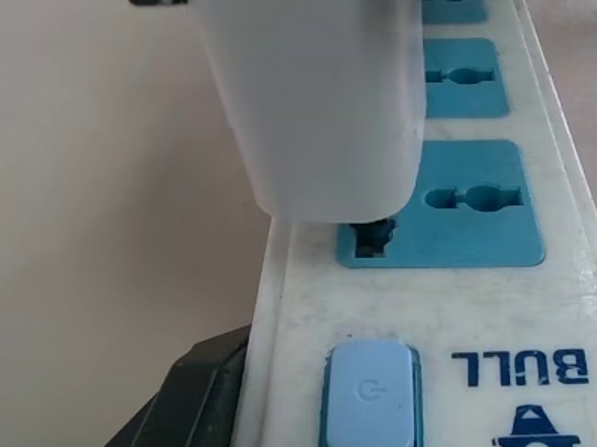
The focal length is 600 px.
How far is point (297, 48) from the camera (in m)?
0.061
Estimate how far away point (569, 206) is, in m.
0.100
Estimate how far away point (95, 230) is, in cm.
14.1
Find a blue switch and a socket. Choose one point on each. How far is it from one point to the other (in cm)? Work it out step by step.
Blue switch: pixel (371, 408), depth ≈ 7.2 cm
Socket: pixel (443, 225), depth ≈ 9.7 cm
Difference across the image ≈ 2.8 cm
Depth difference = 9.7 - 7.2 = 2.5 cm
Distance = √(difference across the image² + depth difference²) = √(2.8² + 2.5²) = 3.8 cm
